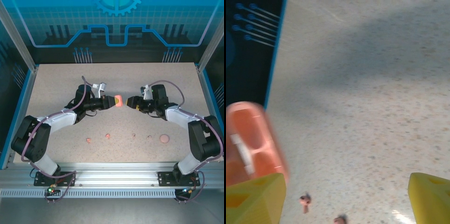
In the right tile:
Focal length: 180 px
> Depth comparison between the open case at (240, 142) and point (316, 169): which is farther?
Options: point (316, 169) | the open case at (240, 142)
point (316, 169)
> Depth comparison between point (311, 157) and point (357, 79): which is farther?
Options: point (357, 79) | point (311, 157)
point (311, 157)
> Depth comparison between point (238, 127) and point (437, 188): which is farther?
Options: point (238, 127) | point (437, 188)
point (238, 127)
